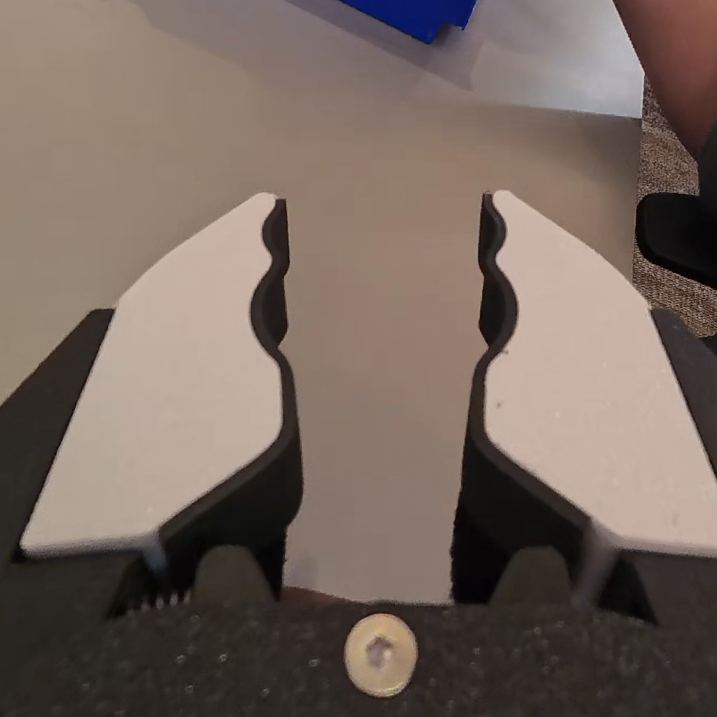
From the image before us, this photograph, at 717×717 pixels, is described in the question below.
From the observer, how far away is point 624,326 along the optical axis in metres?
0.087

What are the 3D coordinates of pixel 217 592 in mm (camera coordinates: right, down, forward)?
(-13, 21, 63)

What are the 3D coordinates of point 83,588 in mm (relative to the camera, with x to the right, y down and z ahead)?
(-26, 20, 64)

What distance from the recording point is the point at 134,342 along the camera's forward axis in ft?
0.291

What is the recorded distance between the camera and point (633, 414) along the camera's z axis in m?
0.076

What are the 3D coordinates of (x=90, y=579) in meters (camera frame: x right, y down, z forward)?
(-0.026, 0.020, 0.065)

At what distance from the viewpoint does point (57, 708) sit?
0.054 meters

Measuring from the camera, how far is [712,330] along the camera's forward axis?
0.639 meters

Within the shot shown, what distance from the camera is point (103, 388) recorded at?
0.083 metres

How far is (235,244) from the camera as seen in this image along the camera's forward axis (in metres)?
0.105

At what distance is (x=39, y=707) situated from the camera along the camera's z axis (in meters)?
0.054

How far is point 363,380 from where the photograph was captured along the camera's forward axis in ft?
0.934
